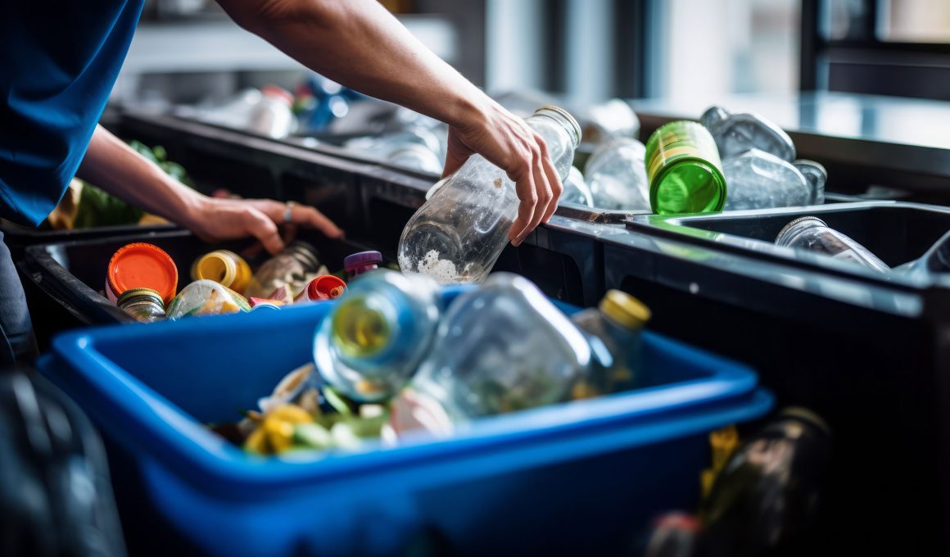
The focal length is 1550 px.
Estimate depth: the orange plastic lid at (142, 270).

1.858 m from the camera.

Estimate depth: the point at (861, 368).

1.301 m from the camera.

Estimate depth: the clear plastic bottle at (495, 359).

1.282 m from the camera.

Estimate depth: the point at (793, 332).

1.343 m from the camera.

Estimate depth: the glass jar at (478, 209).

1.719 m from the camera.

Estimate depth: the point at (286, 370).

1.433 m from the camera.

